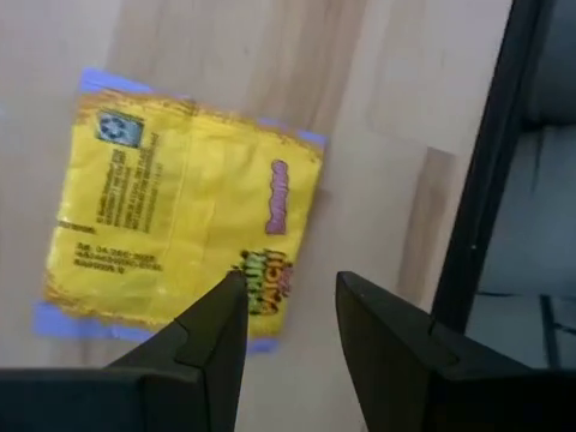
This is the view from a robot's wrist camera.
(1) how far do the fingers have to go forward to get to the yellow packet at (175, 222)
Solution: The yellow packet at (175, 222) is 1.8 cm ahead.
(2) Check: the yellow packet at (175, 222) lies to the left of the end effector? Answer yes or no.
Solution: yes
